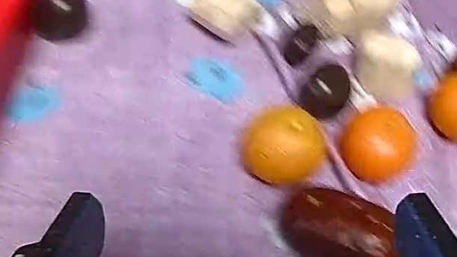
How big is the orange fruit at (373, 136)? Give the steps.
Actual size ≈ 3.2 cm
Endpoints: (359, 112), (397, 175)
Size in pixels = √((397 - 359)² + (175 - 112)²) = 74 px
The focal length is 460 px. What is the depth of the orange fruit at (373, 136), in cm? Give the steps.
Depth = focal length × actual size / size in pixels = 460 × 3.2 / 74 = 19.9 cm
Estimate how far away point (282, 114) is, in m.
0.179
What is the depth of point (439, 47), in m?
0.278
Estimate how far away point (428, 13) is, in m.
0.302
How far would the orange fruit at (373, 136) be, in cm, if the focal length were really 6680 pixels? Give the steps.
Depth = focal length × actual size / size in pixels = 6680 × 3.2 / 74 = 288.9 cm
